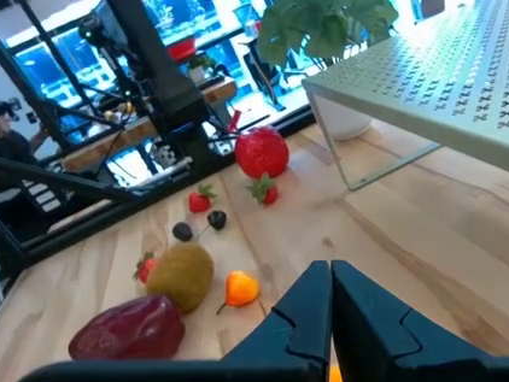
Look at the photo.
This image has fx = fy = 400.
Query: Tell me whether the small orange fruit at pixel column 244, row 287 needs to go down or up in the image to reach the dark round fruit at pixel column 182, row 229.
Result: up
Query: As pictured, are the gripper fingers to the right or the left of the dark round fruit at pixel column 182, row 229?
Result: right
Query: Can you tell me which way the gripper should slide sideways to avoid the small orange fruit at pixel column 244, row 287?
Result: right
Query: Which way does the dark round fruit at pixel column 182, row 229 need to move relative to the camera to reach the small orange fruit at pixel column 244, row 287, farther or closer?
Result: closer
